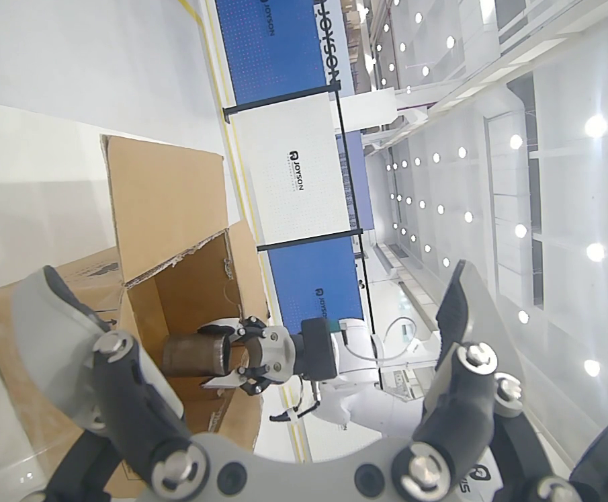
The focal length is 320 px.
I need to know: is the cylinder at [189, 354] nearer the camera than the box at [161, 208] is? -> No
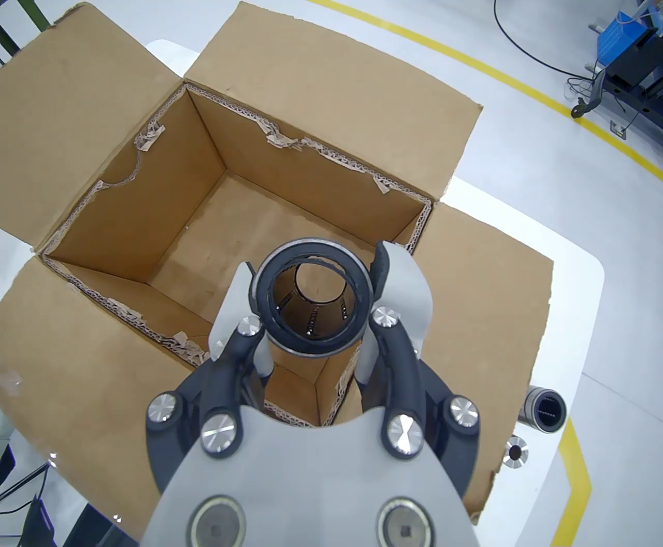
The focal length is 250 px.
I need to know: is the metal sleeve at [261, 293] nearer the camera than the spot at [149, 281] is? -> Yes
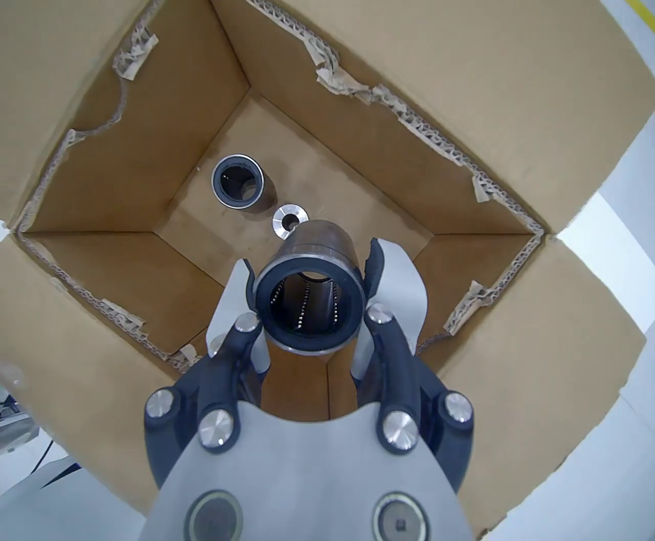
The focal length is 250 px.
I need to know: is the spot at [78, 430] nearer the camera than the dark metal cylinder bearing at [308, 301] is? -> No
